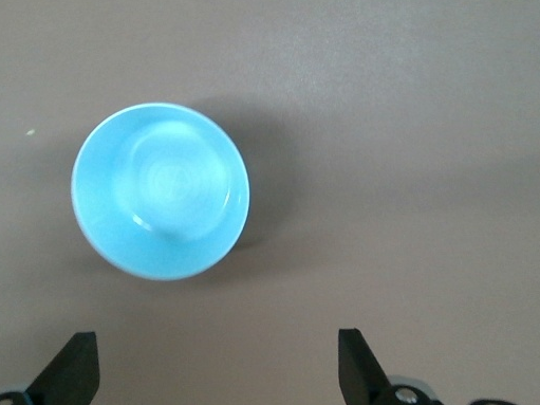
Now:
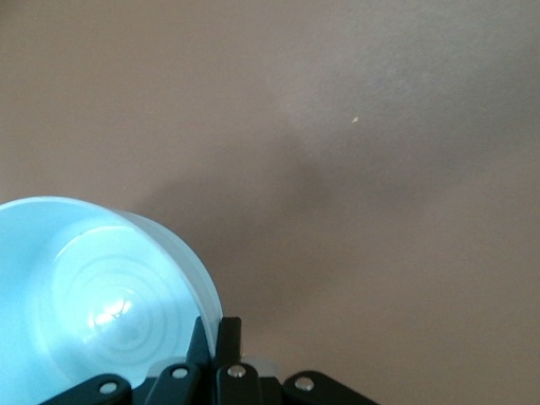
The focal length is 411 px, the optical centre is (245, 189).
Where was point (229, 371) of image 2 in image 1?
on the gripper
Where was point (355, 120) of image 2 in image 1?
[26, 124]
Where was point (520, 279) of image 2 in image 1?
[133, 317]
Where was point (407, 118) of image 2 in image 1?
[72, 142]
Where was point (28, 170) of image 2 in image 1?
out of view
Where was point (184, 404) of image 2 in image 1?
on the gripper
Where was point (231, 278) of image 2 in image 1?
out of view
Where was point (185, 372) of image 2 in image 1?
on the gripper
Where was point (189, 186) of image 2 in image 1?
out of view
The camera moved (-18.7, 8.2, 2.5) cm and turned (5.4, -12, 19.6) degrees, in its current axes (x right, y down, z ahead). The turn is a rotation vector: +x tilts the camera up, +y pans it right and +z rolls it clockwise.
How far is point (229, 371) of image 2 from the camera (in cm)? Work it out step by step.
Same point in image 1: it moves with the camera, so can't triangulate
Depth ≈ 11.7 cm
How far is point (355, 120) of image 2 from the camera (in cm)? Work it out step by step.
Same point in image 1: (26, 124)
Lens distortion: small
Without the rotation = (26, 124) rotated by (-5.4, 12, -19.6) degrees = (124, 223)
Parallax in x = 124 − 355 = -231 px
Pixels from centre = 124 − 245 = -121 px
Depth = (focal length × move right − pixels from centre × move ahead) / parallax = (411 × (-18.7) − (-121) × 2.5) / (-231) = (-7685.7 − (-302.5)) / (-231) = -7383.2 / (-231) = 32.0 cm
